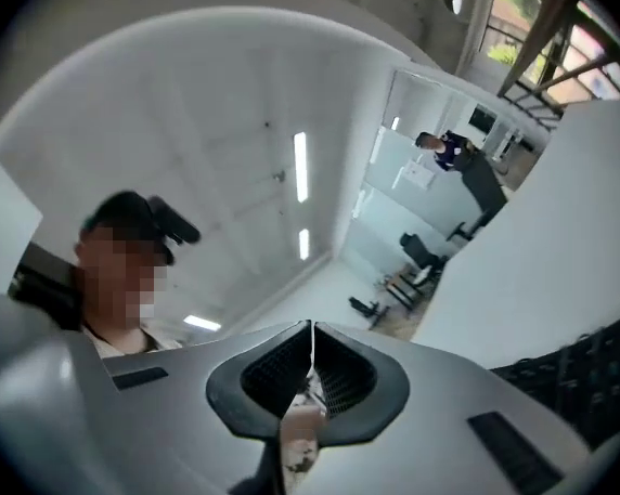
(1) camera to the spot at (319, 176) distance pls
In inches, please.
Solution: 150.5 in.
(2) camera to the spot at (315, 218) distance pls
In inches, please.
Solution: 198.4 in.
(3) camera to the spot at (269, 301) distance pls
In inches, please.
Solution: 197.4 in.
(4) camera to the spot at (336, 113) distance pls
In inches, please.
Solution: 99.9 in.
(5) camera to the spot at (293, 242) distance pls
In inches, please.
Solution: 202.4 in.
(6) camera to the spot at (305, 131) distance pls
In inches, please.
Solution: 112.3 in.
